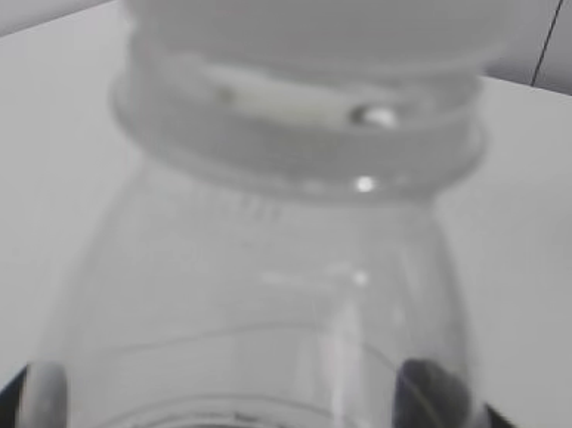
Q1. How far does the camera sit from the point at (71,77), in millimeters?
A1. 500

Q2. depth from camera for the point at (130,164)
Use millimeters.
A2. 408

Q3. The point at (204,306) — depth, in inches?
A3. 12.0

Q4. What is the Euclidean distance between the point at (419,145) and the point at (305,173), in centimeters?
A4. 9.0

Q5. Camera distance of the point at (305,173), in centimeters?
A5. 42.2

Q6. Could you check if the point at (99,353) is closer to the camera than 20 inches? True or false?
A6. true

